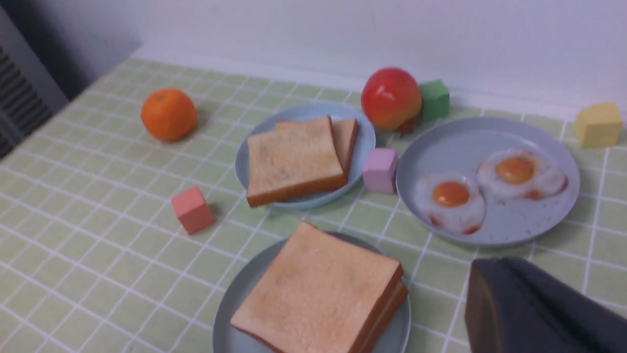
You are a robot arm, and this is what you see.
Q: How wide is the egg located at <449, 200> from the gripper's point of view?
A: 3.0in
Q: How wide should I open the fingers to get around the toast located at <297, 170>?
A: 4.3in
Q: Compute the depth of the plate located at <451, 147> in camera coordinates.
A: 21.5in
